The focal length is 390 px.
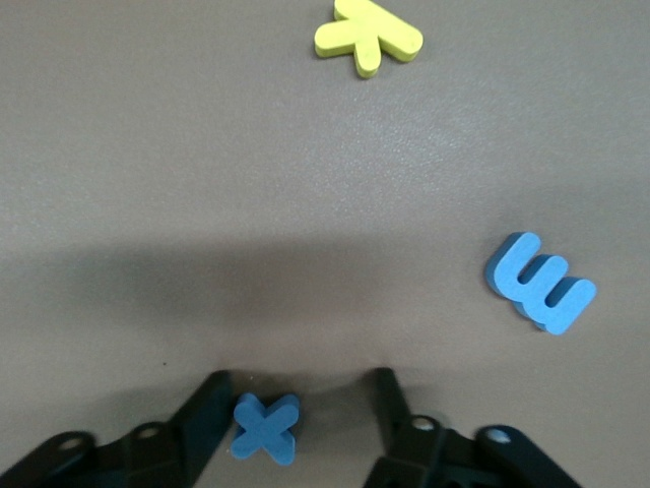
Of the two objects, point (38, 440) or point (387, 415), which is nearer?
point (387, 415)

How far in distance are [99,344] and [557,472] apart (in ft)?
0.492

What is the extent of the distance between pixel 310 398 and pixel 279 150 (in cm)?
9.3

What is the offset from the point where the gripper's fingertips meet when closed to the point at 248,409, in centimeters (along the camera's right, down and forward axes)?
(-1.8, -0.1, -2.3)

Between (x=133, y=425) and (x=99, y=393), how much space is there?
0.018 metres

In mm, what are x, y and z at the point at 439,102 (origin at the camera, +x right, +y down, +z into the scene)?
(40, -52, 141)

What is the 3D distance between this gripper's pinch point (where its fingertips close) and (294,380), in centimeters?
1.8

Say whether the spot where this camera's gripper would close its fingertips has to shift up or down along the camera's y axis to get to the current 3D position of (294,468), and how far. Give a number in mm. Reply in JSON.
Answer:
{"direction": "down", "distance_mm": 26}

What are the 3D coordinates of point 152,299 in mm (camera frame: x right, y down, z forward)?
(-64, 20, 144)

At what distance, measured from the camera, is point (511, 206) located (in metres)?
0.145

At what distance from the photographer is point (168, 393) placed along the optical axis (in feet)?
0.483

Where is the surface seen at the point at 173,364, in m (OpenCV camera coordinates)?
(-0.058, 0.044, 0.146)

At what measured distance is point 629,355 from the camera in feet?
0.493

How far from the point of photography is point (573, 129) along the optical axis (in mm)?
143

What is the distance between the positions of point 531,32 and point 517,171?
4.9cm

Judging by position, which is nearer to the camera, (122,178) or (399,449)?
(399,449)

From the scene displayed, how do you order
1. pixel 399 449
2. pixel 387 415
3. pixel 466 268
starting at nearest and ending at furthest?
1. pixel 399 449
2. pixel 387 415
3. pixel 466 268

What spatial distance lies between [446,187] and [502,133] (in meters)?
0.028

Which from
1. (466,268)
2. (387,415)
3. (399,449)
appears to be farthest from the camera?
(466,268)

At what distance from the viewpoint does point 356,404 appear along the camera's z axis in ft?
0.491

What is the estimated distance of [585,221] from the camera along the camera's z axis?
0.146 meters

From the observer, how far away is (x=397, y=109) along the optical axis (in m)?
0.141

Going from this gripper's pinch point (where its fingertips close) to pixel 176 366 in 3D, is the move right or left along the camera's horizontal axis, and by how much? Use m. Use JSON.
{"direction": "left", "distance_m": 0.046}

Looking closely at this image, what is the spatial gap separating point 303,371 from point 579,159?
0.129m

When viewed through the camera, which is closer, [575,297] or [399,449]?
[399,449]

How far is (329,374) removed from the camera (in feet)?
0.486

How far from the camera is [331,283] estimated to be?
0.145m
